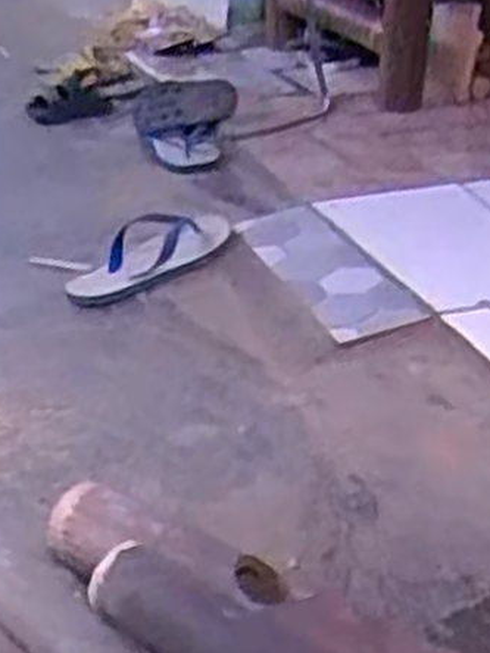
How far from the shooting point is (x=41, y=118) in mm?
2152

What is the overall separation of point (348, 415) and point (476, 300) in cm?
24.6

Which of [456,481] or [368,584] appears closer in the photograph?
[368,584]

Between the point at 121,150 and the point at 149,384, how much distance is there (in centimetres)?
81.1

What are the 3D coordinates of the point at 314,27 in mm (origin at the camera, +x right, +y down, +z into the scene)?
(132, -586, 2230)

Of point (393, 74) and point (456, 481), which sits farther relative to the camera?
point (393, 74)

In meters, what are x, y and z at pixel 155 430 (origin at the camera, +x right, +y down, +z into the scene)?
(-0.097, 0.112, 1.180)

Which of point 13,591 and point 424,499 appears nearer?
point 13,591

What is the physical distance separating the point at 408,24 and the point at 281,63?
339mm

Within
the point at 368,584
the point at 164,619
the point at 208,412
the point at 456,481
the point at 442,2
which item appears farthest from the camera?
the point at 442,2

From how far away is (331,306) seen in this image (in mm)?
1360

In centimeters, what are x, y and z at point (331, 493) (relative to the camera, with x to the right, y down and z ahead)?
(8.3, 16.0, 106.1)

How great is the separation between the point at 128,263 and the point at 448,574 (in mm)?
708

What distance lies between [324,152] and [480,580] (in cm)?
103.5

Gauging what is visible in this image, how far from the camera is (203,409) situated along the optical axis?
1.207 meters

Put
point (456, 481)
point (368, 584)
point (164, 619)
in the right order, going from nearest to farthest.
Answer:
1. point (164, 619)
2. point (368, 584)
3. point (456, 481)

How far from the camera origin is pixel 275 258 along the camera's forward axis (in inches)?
58.76

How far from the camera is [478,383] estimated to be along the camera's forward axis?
1195 mm

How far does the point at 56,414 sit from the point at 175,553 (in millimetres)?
400

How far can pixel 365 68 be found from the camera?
2.197 m

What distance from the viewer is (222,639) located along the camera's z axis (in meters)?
0.767

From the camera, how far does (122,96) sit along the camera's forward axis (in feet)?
7.536

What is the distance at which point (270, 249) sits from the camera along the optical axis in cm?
150.8
